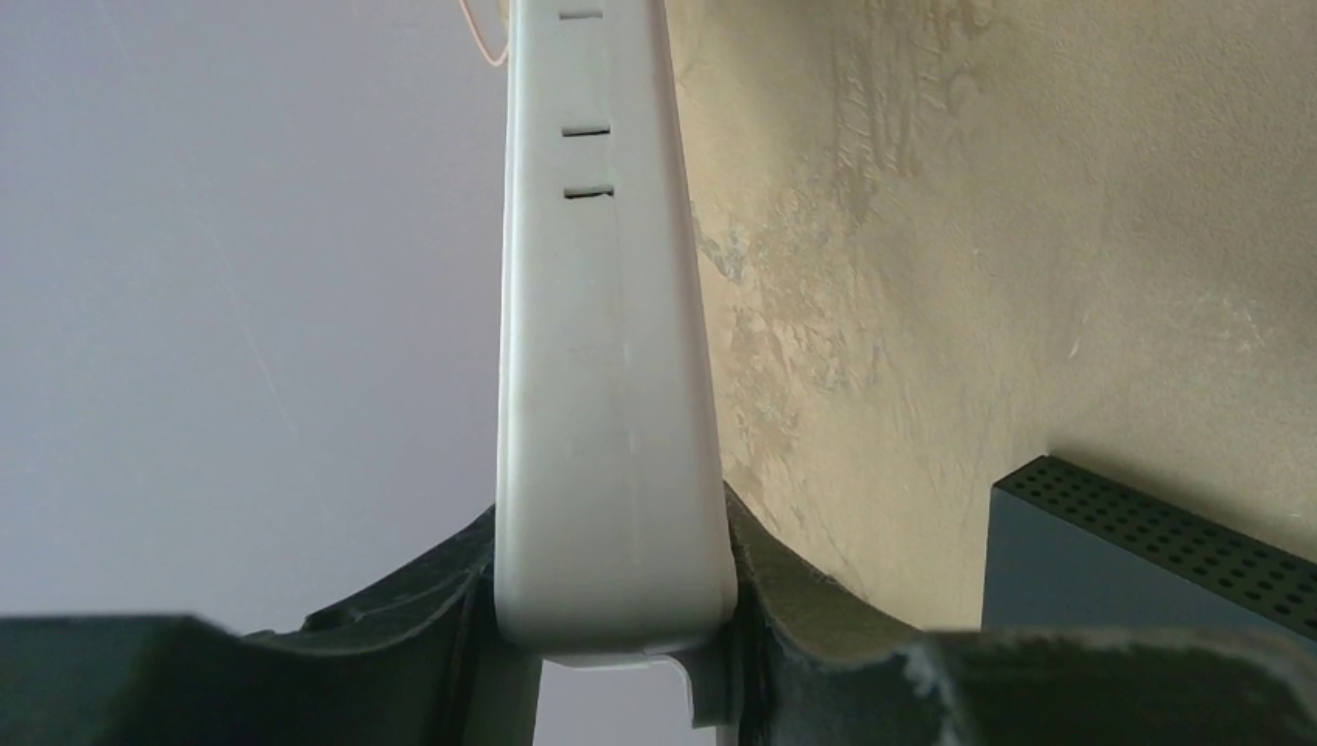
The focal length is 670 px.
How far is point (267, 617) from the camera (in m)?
0.549
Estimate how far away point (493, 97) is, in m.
0.511
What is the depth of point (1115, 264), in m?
0.166
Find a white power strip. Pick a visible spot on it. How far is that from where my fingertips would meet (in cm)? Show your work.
Where the fingertips would meet: at (632, 488), depth: about 14.8 cm
White power strip: at (615, 571), depth: about 8.7 cm
Forward = object depth - fingertip depth = 8.7 - 14.8 = -6.1 cm
Right of the fingertips: about 0.1 cm
Down from the fingertips: about 0.1 cm
Straight-line distance = sqrt(forward^2 + right^2 + down^2) = sqrt((-6.1)^2 + 0.1^2 + 0.1^2) = 6.1 cm
